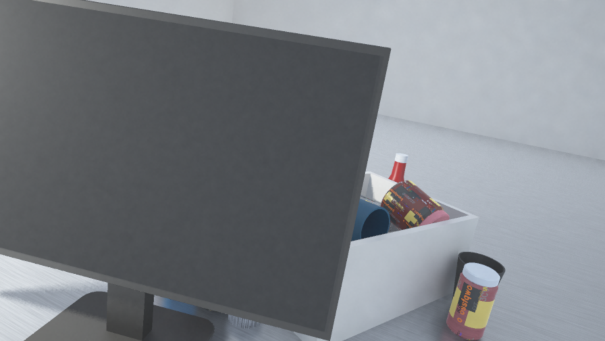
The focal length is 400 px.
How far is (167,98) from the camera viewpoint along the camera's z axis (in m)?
0.447

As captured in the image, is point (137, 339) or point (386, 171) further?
point (386, 171)

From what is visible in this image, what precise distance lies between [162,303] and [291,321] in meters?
0.272

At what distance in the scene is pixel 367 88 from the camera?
0.405m

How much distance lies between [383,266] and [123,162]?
41.5cm

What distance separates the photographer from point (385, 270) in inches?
25.37

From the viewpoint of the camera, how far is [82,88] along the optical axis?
464 mm

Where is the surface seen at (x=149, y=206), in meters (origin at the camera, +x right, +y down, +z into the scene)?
(-0.187, 0.043, 0.484)

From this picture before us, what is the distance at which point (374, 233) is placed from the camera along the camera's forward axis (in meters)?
0.697

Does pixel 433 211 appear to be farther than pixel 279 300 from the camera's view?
Yes

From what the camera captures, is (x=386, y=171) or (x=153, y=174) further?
(x=386, y=171)

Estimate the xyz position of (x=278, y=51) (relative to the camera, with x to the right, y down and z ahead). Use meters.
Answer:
(-0.025, -0.124, 0.412)

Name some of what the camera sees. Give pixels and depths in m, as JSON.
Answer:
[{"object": "jar", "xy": [472, 301], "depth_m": 0.663}]

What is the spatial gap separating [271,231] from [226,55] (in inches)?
7.94

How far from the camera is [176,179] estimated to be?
469 millimetres

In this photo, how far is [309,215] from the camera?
1.473 ft

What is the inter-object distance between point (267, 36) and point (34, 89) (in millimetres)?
296

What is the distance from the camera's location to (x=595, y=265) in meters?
1.103
